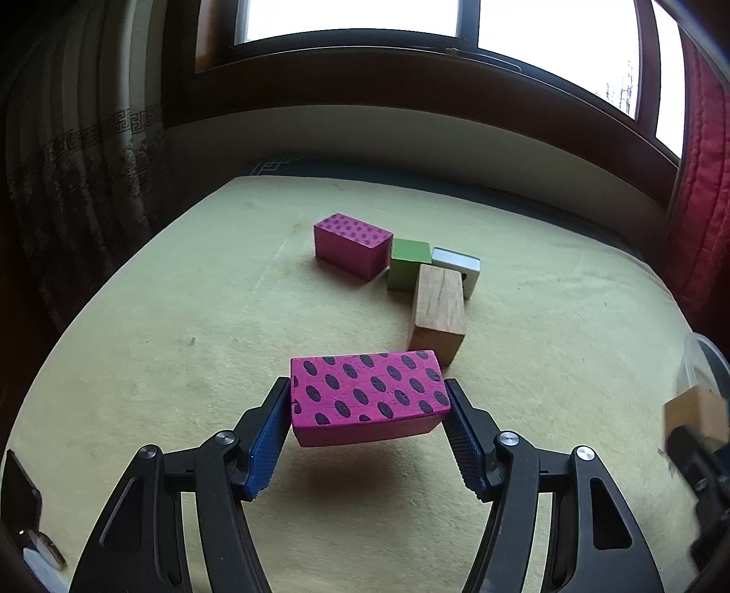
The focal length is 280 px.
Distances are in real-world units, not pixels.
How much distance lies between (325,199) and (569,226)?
1.249 ft

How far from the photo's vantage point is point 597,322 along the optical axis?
0.645ft

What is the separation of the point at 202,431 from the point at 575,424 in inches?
8.61

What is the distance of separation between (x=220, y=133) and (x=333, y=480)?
597mm

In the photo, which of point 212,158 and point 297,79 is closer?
point 297,79

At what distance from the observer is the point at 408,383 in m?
0.101

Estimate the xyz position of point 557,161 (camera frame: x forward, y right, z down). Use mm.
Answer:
(359, 343, -261)

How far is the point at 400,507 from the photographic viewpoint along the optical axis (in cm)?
10.3

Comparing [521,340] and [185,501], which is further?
[521,340]

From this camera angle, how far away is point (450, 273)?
0.599ft

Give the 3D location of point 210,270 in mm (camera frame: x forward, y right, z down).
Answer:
(216, -135, -33)

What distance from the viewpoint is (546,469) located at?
0.060 m

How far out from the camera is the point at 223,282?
20.7 cm

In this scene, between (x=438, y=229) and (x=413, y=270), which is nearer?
(x=413, y=270)

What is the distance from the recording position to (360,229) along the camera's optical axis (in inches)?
8.45

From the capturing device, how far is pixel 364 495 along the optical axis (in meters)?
0.107

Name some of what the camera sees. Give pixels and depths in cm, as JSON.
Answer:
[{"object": "cloth", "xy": [182, 365], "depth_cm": 14.7}, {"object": "green cube", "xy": [409, 264], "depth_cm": 19.2}, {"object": "pink dotted block", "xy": [351, 243], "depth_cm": 20.4}, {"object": "white block", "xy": [458, 266], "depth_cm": 19.3}, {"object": "wooden block", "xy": [438, 309], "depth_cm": 15.6}]

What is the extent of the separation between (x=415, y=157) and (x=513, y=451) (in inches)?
18.34
